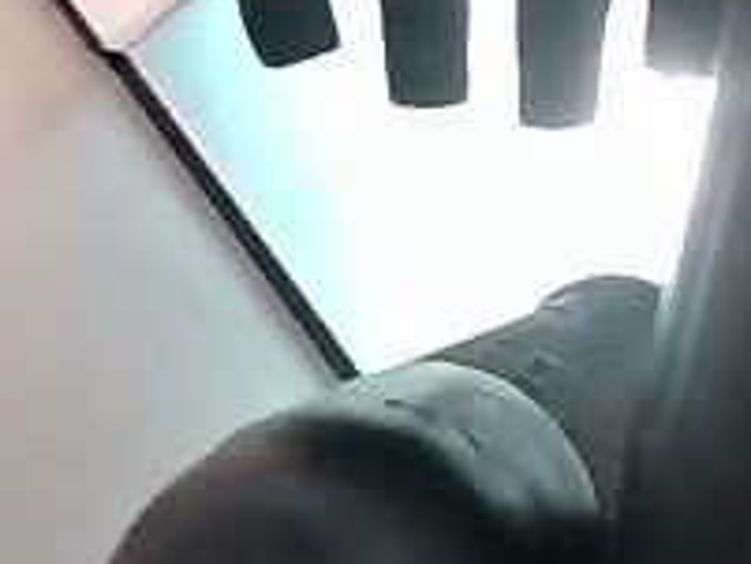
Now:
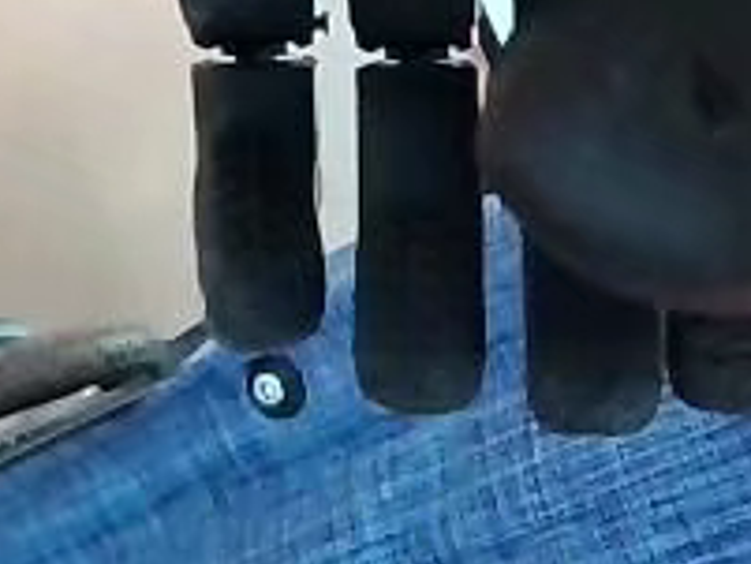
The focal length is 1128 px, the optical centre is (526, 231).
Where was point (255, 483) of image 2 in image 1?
out of view
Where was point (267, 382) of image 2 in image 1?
out of view
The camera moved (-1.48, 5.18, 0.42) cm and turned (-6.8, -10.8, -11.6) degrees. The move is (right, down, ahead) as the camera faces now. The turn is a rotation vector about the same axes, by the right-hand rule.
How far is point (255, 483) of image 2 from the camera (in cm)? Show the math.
Same point in image 1: out of view, so can't triangulate
Estimated depth ≈ 32.4 cm
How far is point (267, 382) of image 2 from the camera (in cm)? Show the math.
Same point in image 1: out of view, so can't triangulate
Estimated depth ≈ 32.3 cm
